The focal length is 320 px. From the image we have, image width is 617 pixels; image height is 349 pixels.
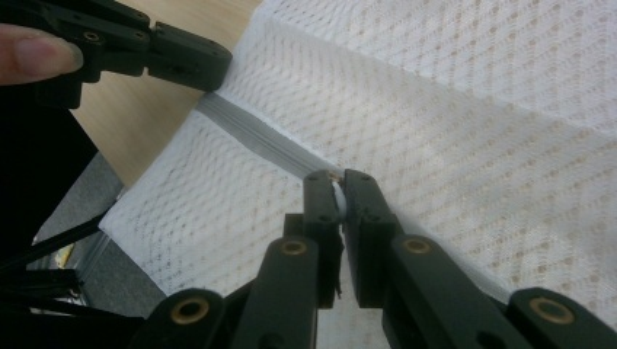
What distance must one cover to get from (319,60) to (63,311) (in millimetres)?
376

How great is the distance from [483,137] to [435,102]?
2.4 centimetres

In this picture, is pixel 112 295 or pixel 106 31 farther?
pixel 112 295

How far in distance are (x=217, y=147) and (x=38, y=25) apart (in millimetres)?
87

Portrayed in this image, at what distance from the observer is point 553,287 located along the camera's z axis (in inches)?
3.95

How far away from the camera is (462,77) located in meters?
0.128

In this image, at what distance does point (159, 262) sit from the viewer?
0.163m

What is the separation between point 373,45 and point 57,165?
138.3 centimetres

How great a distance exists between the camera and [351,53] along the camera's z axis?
0.153 meters

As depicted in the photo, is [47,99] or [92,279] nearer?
[47,99]

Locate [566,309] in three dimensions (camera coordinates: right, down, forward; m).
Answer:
(0.044, 0.023, 0.054)

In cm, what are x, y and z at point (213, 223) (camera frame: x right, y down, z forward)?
(-4.9, 2.5, 16.2)

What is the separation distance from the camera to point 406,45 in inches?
5.57

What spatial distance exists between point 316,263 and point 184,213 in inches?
4.98

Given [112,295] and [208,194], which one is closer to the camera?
[208,194]

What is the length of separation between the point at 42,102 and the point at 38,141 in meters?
1.217

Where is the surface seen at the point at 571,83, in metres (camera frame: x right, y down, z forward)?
(0.093, -0.032, 0.110)

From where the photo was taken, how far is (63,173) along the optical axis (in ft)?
3.890

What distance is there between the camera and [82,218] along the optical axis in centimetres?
133.0

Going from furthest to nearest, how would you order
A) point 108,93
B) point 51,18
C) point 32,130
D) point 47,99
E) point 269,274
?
point 32,130, point 108,93, point 47,99, point 51,18, point 269,274

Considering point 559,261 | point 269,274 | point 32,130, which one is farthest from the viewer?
point 32,130

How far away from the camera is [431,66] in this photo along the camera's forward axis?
5.29 inches

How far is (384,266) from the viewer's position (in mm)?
73
